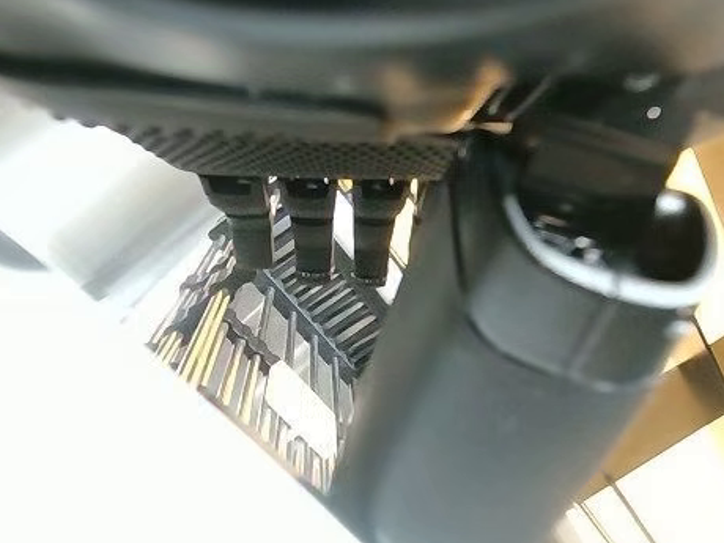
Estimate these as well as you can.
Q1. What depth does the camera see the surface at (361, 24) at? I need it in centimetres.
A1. Maybe 5.3 centimetres.

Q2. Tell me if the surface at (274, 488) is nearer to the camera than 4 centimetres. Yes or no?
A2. No

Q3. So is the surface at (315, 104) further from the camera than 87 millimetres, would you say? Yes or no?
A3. No

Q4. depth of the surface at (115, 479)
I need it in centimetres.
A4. The surface at (115, 479) sits about 5.9 centimetres away.

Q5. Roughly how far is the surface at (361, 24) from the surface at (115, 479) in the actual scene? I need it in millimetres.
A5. Looks like 61 millimetres.

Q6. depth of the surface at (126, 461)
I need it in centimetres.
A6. Maybe 6.1 centimetres.

